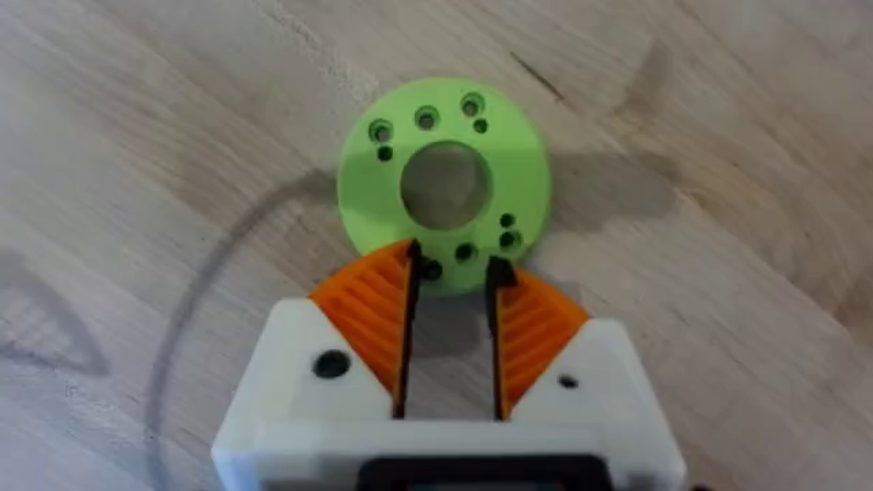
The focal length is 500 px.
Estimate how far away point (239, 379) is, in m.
0.220
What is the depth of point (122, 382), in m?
0.216
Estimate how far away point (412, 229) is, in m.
0.200
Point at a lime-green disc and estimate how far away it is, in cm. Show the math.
Pixel: (474, 117)
Endpoints: (353, 129), (539, 234)
Size in the image = √((539 − 353)² + (234 − 129)²) = 214 px
Real size ≈ 8.8 cm
Depth = focal length × real size ÷ size in the image = 500 × 8.8 ÷ 214 = 20.6 cm
